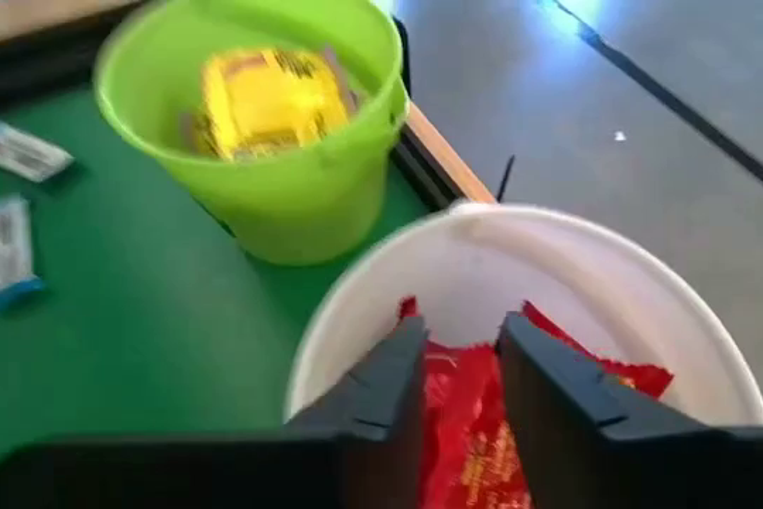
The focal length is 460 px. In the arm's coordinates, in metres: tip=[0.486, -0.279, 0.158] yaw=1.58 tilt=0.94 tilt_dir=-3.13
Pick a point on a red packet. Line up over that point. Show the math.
Red packet: at (461, 423)
Spot straight below the gripper: (456, 395)
Gap right in the picture: about 0.001 m
Gap up in the picture: about -0.009 m
Picture right, in the arm's axes = (cos(yaw), sin(yaw)) = (cos(1.58), sin(1.58)) = (-0.009, 1.000)
Picture up, in the arm's axes = (-sin(yaw), cos(yaw)) = (-1.000, -0.009)
Move = gap right * picture right + gap up * picture up = 0.001 * (-0.009, 1.000) + (-0.009) * (-1.000, -0.009) = (0.009, 0.001) m
New position = tip + move = (0.486, -0.279) + (0.009, 0.001) = (0.495, -0.278) m
Distance to move = sqrt(0.009^2 + 0.001^2) = 0.009 m
Lined up already (within 0.02 m)? 0.009 < 0.02, so yes
